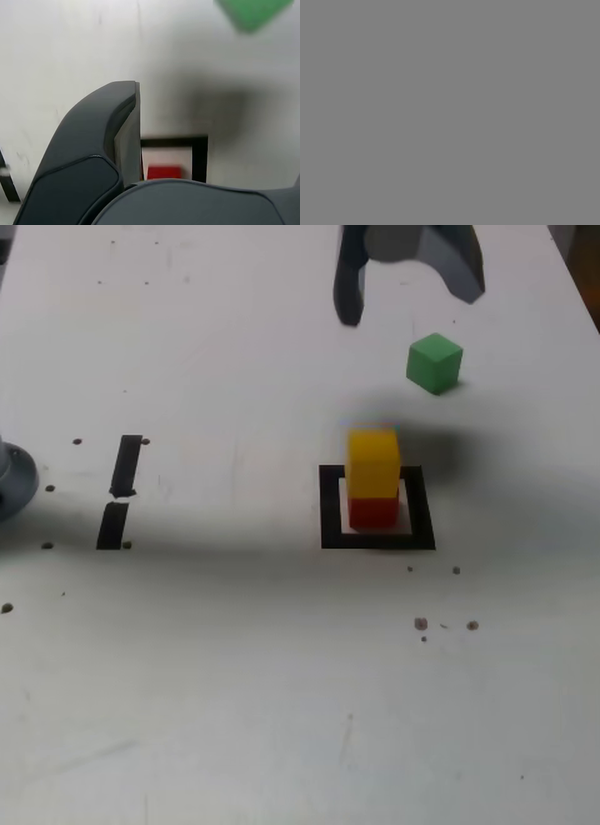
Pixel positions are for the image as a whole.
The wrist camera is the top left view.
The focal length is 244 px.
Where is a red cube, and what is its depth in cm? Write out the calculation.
Location: (164, 171)
Opposite edges: (147, 172), (182, 171)
Apparent size = sqrt((182 - 147)^2 + (172 - 171)^2) = 35 px
Real size ≈ 4.2 cm
Distance = focal length * real size / apparent size = 244 * 4.2 / 35 = 29.3 cm
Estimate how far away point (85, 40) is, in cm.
25.1
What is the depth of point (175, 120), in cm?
27.8
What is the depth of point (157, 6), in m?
0.229
